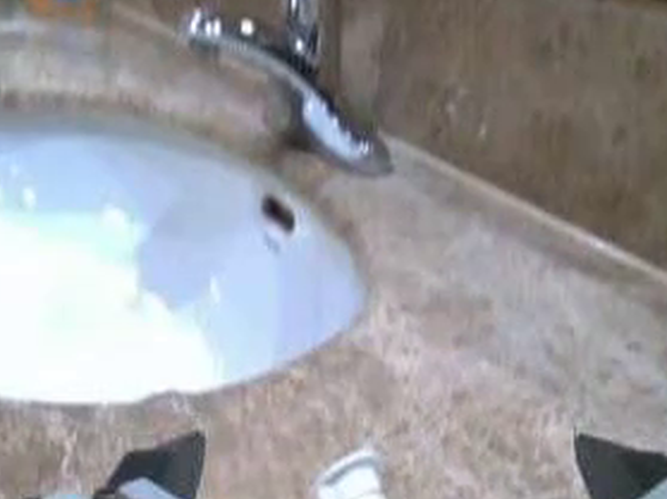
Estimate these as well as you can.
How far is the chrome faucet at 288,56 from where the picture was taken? 0.60 m
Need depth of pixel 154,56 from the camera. 0.87 m
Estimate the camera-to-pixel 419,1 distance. 0.63 m
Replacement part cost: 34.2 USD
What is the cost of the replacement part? The replacement part costs 34.2 USD.
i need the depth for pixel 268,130 0.68 m
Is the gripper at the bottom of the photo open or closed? The gripper is open.
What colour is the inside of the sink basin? The inside of the basin is white.
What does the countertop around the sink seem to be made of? Stone or a stone-like material
